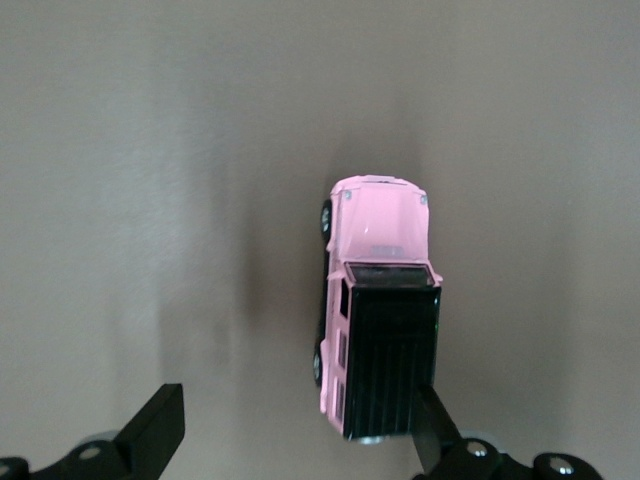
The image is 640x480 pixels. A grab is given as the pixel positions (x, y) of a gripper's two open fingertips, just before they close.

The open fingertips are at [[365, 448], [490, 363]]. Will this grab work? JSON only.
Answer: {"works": false, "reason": "slips"}

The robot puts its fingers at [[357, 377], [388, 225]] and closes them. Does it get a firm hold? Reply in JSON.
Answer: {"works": false, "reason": "too_narrow"}

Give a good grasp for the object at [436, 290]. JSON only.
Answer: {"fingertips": [[295, 298], [443, 304]]}

